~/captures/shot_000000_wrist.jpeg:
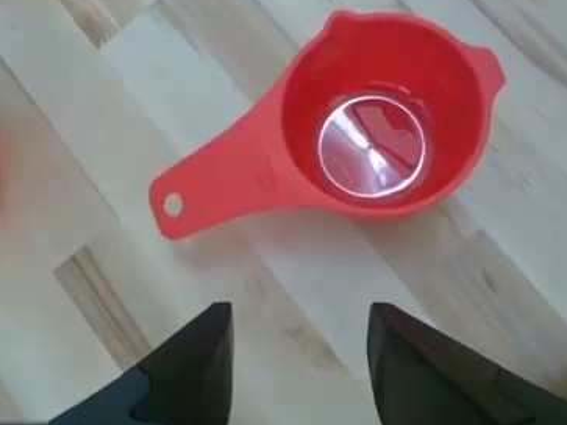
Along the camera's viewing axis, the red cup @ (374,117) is 238mm out.
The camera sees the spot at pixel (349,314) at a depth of 233mm.
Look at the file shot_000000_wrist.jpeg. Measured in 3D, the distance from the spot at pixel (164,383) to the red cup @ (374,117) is 192mm.
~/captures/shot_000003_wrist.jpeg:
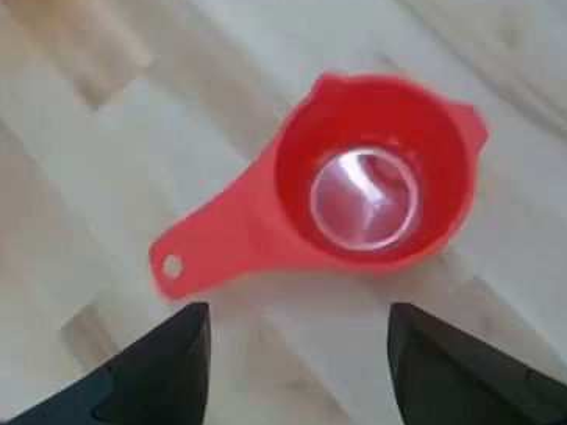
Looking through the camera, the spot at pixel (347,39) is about 269mm away.
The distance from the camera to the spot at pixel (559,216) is 237mm.
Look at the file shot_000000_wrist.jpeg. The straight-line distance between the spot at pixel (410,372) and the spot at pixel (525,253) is 171mm.
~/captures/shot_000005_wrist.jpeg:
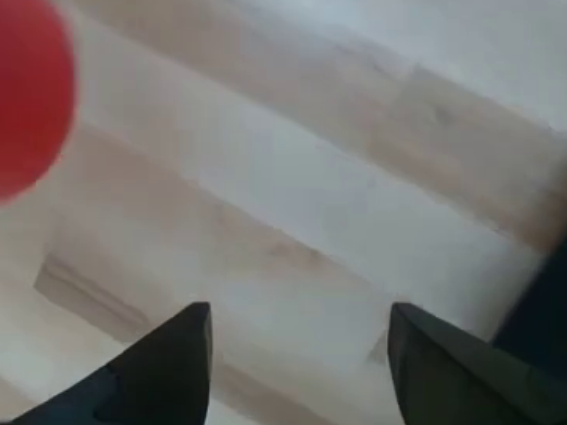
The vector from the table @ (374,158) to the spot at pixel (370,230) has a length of 30mm.
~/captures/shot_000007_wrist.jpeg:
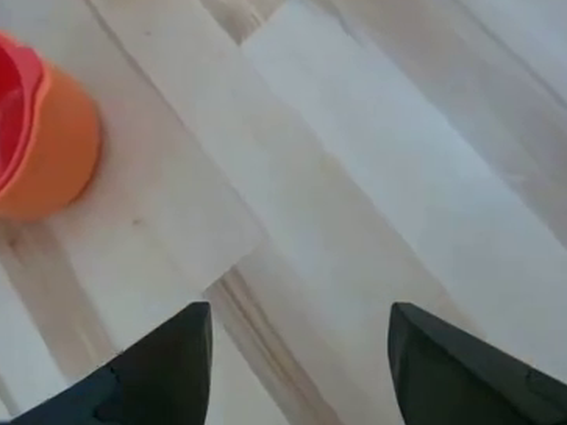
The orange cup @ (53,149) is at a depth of 229mm.
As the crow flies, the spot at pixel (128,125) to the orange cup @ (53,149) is 42mm.
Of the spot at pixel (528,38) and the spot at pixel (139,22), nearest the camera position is the spot at pixel (528,38).
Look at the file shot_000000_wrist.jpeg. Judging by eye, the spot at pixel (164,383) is 67mm from the camera.
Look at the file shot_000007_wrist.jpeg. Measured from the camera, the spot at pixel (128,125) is 258mm away.
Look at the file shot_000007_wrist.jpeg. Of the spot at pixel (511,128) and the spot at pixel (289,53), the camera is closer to the spot at pixel (511,128).
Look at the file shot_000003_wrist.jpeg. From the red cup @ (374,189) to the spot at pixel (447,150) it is 43mm.
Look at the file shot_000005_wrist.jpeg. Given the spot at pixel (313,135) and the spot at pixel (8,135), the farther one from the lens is the spot at pixel (313,135).
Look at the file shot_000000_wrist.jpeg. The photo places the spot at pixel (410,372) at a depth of 82mm.
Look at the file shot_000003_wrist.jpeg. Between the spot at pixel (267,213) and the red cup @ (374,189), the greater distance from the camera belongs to the red cup @ (374,189).
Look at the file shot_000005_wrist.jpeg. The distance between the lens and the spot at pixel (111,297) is 240mm.
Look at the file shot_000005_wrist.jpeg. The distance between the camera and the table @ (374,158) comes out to 216mm.
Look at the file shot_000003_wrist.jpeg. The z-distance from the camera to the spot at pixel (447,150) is 211mm.
